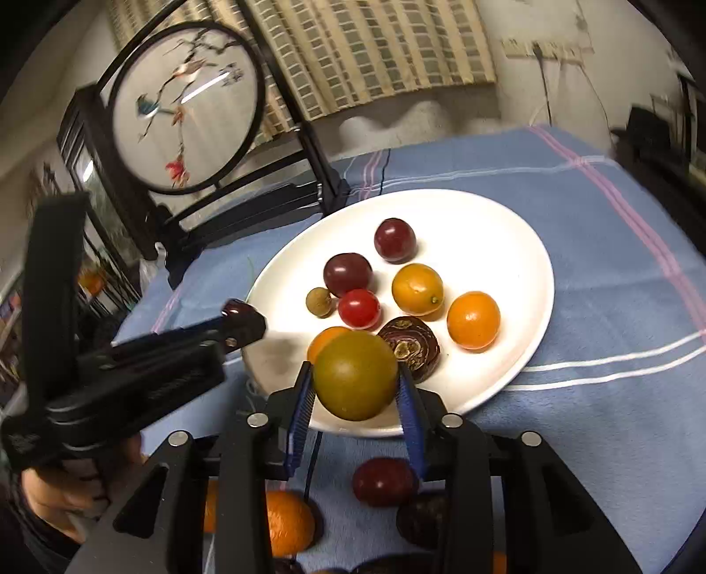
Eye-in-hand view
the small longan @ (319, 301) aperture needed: 2cm
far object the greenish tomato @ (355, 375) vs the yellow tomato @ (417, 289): The yellow tomato
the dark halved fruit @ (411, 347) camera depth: 16cm
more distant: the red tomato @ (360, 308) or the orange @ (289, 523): The red tomato
